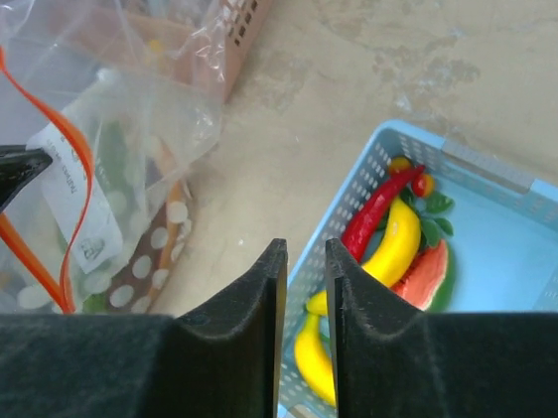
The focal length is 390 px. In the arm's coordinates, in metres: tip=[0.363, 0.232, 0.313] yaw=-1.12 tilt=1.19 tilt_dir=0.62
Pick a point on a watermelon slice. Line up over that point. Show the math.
Watermelon slice: at (426, 285)
Spot straight below the gripper: (413, 284)
Error right in the image ≈ 0.017 m
Error up in the image ≈ -0.002 m
Image right, in the arm's axes = (cos(yaw), sin(yaw)) = (cos(-1.12), sin(-1.12)) = (0.436, -0.900)
Image up, in the arm's axes = (-sin(yaw), cos(yaw)) = (0.900, 0.436)
Move = error right × image right + error up × image up = 0.017 × (0.436, -0.900) + (-0.002) × (0.900, 0.436) = (0.006, -0.016) m
Target = tip + move = (0.363, 0.232) + (0.006, -0.016) = (0.369, 0.216) m
Length of the move = √(0.006² + (-0.016)²) = 0.017 m
Lined up already (within 0.02 m)? 0.017 < 0.02, so yes
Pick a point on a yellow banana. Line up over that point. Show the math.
Yellow banana: at (393, 257)
Spot straight below the gripper: (413, 284)
Error right in the image ≈ -0.011 m
Error up in the image ≈ 0.024 m
Image right, in the arm's axes = (cos(yaw), sin(yaw)) = (cos(-1.12), sin(-1.12)) = (0.436, -0.900)
Image up, in the arm's axes = (-sin(yaw), cos(yaw)) = (0.900, 0.436)
Move = error right × image right + error up × image up = -0.011 × (0.436, -0.900) + 0.024 × (0.900, 0.436) = (0.017, 0.020) m
Target = tip + move = (0.363, 0.232) + (0.017, 0.020) = (0.380, 0.252) m
Length of the move = √(0.017² + 0.020²) = 0.026 m
Lined up already (within 0.02 m)? 0.026 ≥ 0.02, so no
